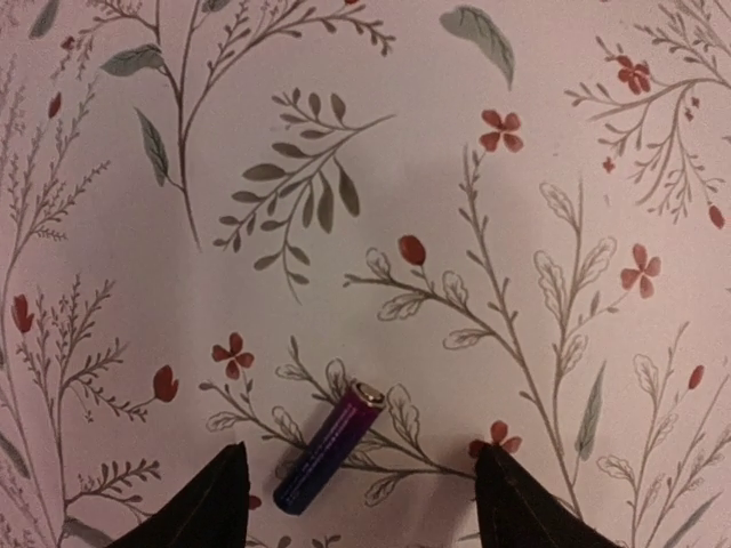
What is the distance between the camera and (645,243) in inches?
3.45

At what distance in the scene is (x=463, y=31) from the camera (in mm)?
91

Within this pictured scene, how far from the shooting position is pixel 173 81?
100 mm

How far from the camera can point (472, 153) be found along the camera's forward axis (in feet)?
0.302

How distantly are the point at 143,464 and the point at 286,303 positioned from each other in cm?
7.9

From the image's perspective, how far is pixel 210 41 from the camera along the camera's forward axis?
0.322ft

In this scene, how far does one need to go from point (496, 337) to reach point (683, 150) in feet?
0.267

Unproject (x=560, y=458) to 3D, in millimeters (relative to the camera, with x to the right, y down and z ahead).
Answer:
(56, 54, 92)

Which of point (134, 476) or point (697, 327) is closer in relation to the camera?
point (697, 327)

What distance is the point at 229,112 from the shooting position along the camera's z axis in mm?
98

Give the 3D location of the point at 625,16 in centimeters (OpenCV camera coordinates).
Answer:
(8.2, -7.9, 8.5)

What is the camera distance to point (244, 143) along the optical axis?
98 millimetres

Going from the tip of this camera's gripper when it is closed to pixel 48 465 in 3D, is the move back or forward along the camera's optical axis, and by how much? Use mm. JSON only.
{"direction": "forward", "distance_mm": 19}

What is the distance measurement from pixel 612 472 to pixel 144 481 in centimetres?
15.2

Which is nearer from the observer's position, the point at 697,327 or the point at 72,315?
the point at 697,327

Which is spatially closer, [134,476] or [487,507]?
[487,507]

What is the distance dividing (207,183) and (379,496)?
100mm

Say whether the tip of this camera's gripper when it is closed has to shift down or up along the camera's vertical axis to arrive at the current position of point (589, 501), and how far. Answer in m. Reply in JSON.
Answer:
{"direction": "down", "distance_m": 0.020}

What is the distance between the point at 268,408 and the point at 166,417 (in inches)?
1.41

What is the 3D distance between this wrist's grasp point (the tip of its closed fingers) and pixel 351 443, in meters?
0.009

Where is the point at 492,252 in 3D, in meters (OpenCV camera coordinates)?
(0.032, -0.004, 0.093)

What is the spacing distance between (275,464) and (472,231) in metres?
0.084

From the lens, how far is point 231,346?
0.100 metres

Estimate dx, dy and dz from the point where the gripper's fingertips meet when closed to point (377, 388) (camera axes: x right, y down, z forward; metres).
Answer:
(0.004, -0.021, 0.003)

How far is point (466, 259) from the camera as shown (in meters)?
0.093
